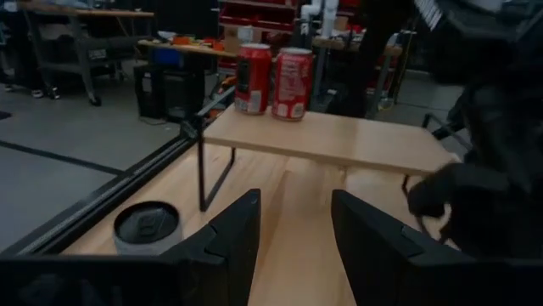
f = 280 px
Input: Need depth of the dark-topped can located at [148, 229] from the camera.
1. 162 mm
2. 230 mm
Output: 2
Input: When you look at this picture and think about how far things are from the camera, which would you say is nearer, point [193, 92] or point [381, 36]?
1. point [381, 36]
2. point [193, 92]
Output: 1
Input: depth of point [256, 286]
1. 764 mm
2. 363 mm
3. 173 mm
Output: 2
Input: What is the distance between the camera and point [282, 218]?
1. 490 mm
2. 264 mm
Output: 1
